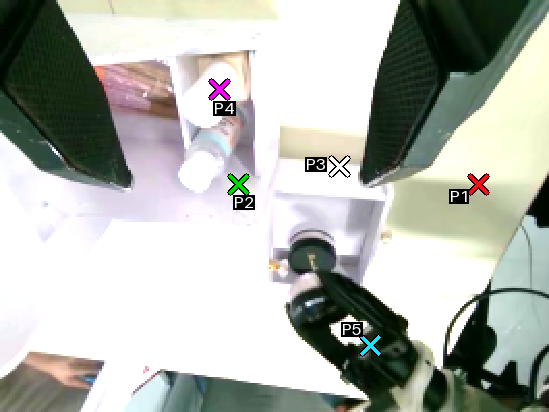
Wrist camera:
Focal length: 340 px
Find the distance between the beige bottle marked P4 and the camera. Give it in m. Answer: 0.197
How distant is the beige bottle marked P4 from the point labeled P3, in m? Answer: 0.160
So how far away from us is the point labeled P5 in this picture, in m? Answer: 0.253
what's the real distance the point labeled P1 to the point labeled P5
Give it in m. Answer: 0.195
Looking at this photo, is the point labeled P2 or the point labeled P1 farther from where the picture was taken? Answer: point labeled P1
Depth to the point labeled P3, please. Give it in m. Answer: 0.323
